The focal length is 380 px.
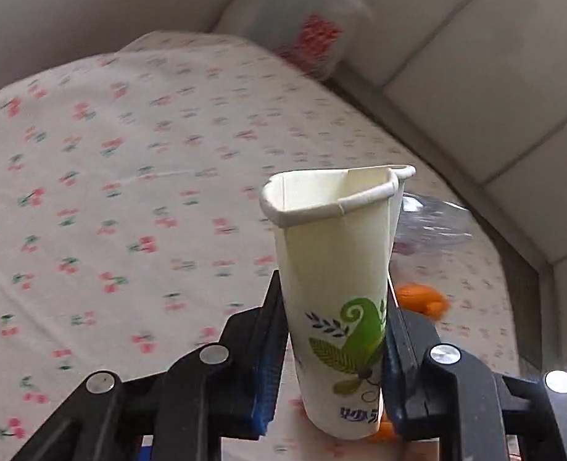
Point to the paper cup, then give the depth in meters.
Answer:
[338,294], 0.084 meters

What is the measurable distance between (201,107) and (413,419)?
0.328 metres

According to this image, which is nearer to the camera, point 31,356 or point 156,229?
point 31,356

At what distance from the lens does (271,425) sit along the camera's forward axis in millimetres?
231

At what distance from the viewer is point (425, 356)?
77mm

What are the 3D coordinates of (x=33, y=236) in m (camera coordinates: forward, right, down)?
(0.208, -0.163, 0.008)

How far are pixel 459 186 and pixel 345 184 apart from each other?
1.048 m

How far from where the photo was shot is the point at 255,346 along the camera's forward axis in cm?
8.6

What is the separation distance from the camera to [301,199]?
84mm

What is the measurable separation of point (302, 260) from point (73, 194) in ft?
0.712

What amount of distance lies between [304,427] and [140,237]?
0.171 meters

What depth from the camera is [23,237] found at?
0.669 feet

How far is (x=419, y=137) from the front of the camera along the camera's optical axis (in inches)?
37.93

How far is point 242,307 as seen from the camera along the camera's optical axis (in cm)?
26.5

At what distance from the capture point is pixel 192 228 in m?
0.274

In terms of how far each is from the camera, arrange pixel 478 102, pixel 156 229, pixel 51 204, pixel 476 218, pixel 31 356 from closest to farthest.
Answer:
pixel 31 356 → pixel 51 204 → pixel 156 229 → pixel 478 102 → pixel 476 218

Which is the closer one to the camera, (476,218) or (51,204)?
(51,204)

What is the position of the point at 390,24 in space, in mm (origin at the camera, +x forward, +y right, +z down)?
(789, 247, -490)
